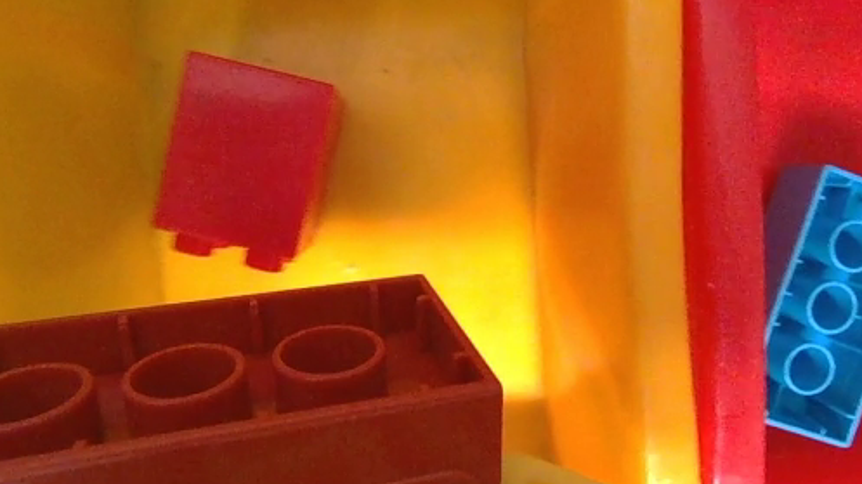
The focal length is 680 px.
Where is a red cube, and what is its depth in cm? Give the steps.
Location: (245, 155)
Edge pixels: (228, 247), (268, 68)
Apparent size = √((268 - 228)² + (247 - 68)²) = 183 px
Actual size ≈ 3.9 cm
Depth = focal length · actual size / apparent size = 680 · 3.9 / 183 = 14.5 cm
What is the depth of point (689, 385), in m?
0.11
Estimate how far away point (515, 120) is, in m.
0.18
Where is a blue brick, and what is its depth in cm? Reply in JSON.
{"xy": [835, 304], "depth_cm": 16.8}
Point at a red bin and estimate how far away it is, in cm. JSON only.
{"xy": [722, 163], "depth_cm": 10.4}
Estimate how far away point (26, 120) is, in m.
0.12
